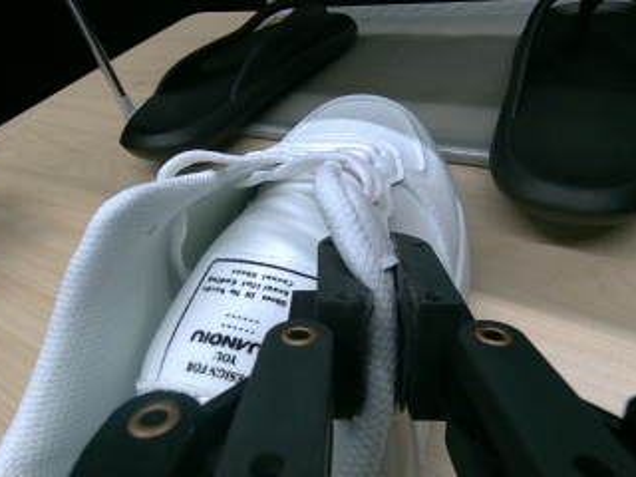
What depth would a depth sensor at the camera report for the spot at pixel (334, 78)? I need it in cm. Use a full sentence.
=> The camera sees the spot at pixel (334, 78) at a depth of 39.6 centimetres.
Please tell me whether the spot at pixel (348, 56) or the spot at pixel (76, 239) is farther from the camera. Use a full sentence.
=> Between the spot at pixel (348, 56) and the spot at pixel (76, 239), the more distant from the lens is the spot at pixel (348, 56).
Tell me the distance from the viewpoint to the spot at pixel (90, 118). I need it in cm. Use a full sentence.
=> The spot at pixel (90, 118) is at a depth of 44.8 centimetres.
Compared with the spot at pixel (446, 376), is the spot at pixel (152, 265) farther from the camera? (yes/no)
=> Yes
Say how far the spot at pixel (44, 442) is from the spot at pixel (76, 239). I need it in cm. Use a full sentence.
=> Between the spot at pixel (44, 442) and the spot at pixel (76, 239), the distance is 24.7 centimetres.
